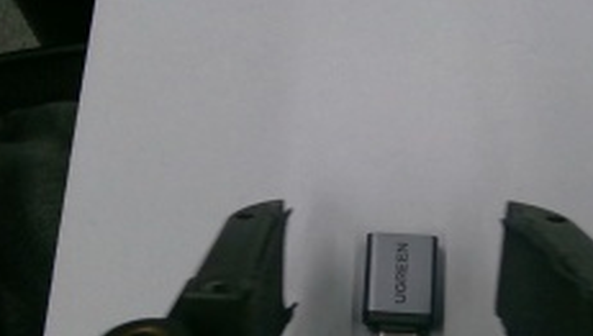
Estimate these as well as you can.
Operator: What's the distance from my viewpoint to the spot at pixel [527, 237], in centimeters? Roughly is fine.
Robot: 8 centimeters
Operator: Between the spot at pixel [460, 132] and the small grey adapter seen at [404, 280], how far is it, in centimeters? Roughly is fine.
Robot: 4 centimeters
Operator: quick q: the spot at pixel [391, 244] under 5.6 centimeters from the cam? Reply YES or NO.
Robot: NO
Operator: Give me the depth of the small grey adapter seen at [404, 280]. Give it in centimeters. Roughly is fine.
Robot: 11 centimeters
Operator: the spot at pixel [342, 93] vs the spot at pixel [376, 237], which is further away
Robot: The spot at pixel [342, 93]
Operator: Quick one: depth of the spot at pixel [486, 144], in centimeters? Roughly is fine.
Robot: 12 centimeters
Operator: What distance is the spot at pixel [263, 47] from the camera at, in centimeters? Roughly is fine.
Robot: 14 centimeters
